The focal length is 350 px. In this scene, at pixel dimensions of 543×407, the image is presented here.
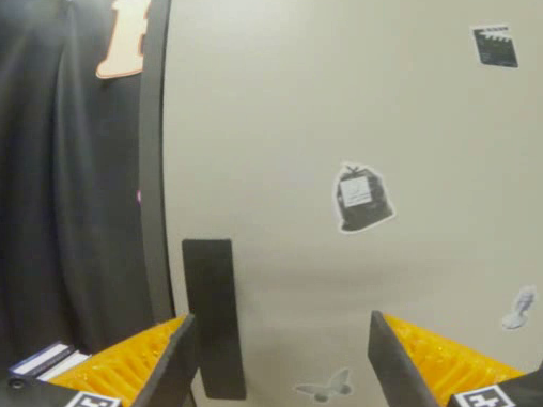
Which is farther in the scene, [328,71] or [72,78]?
[72,78]

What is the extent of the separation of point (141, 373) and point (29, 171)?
77.1 centimetres

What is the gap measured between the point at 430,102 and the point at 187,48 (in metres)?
0.15

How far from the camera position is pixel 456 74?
0.18 m

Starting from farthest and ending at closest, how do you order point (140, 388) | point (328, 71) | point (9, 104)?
1. point (9, 104)
2. point (328, 71)
3. point (140, 388)

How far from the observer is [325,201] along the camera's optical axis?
0.19 meters

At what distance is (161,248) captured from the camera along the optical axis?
0.20 metres

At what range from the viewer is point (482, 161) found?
0.19 metres

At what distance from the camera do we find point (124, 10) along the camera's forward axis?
0.65 metres

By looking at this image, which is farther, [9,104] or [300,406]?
[9,104]

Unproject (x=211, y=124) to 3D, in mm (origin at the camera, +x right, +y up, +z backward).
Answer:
(-34, 51, -190)

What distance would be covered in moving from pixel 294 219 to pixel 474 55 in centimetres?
17.0

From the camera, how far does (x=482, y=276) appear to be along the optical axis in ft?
0.65

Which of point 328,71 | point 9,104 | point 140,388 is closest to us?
point 140,388

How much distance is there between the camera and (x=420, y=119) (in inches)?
7.35

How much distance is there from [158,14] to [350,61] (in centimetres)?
12.8

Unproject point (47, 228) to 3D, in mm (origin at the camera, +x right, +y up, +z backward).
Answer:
(-527, -76, -705)

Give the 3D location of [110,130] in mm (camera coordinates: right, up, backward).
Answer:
(-343, 170, -672)

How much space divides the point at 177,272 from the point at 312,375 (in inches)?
4.56

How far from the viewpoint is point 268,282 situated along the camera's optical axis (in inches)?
7.78

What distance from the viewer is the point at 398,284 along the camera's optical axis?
197 millimetres

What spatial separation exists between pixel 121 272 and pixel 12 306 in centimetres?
29.1

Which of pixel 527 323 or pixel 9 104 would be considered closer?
pixel 527 323
